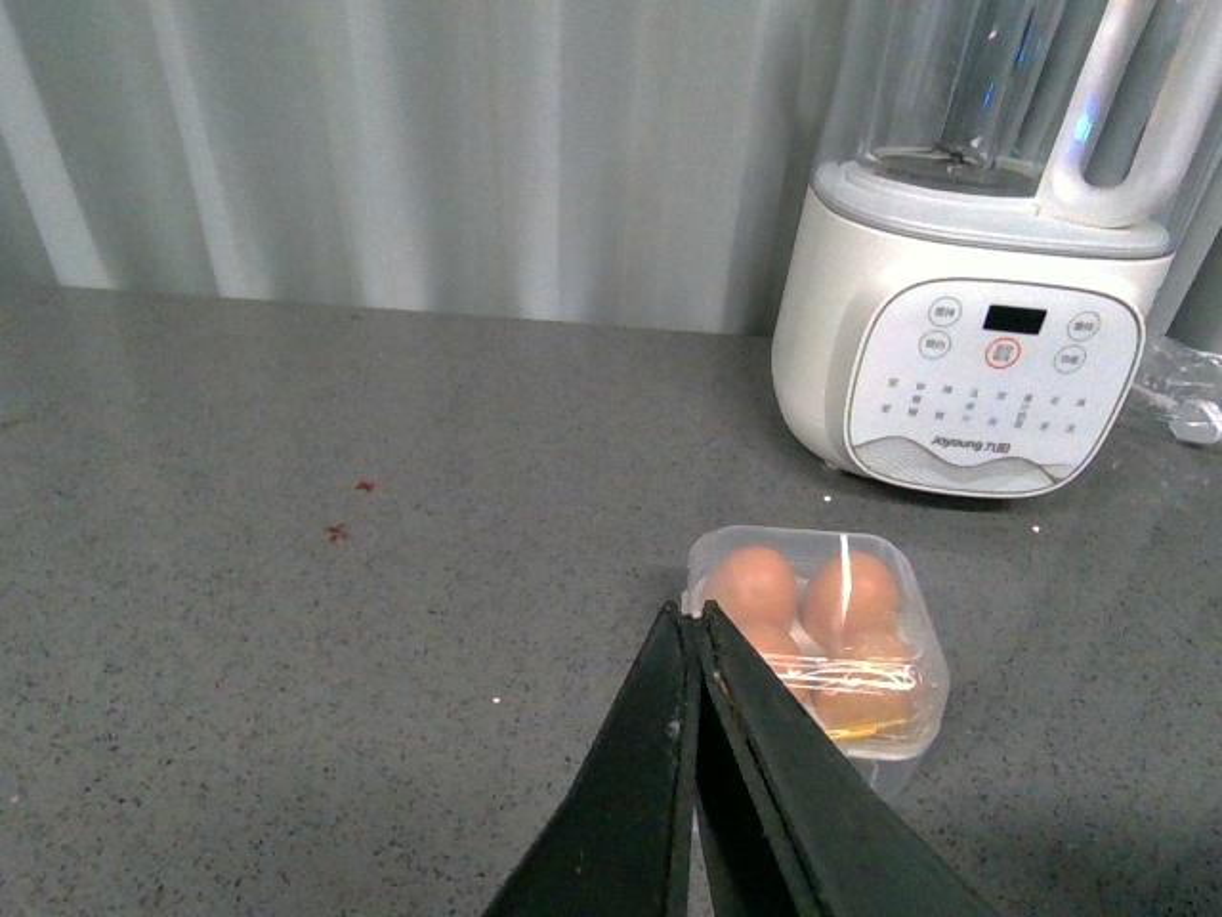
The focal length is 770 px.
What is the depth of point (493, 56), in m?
0.599
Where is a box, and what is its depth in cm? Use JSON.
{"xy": [875, 688], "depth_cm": 27.5}
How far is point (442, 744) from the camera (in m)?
0.309
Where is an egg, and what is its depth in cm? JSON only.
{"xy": [753, 583], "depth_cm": 32.3}
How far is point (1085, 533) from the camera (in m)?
0.468
